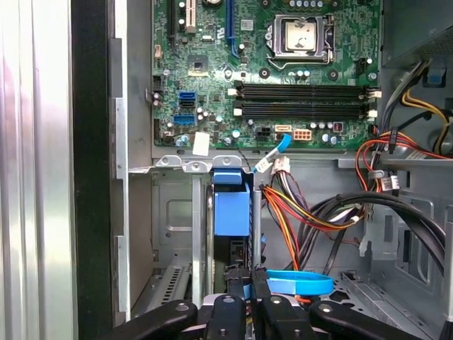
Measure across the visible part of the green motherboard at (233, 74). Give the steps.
Actual size: about 24.5 cm
Endpoints: (152, 74), (376, 74)
Size in pixels = 376 - 152 = 224 px
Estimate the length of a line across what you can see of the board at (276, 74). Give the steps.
Actual size: about 24.4 cm
Endpoints: (153, 74), (376, 74)
Size in pixels = 376 - 153 = 223 px
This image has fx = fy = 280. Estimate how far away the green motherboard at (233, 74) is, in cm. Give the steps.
Distance from the camera = focal length * actual size / size in pixels = 280 * 24.5 / 224 = 30.6 cm
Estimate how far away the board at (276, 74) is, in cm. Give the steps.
Distance from the camera = focal length * actual size / size in pixels = 280 * 24.4 / 223 = 30.6 cm
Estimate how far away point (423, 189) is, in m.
0.240
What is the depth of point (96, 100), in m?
0.148
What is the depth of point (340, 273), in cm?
33.1
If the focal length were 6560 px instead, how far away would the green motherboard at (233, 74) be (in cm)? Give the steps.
Distance from the camera = focal length * actual size / size in pixels = 6560 * 24.5 / 224 = 717.5 cm
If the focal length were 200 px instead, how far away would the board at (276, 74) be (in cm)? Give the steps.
Distance from the camera = focal length * actual size / size in pixels = 200 * 24.4 / 223 = 21.9 cm
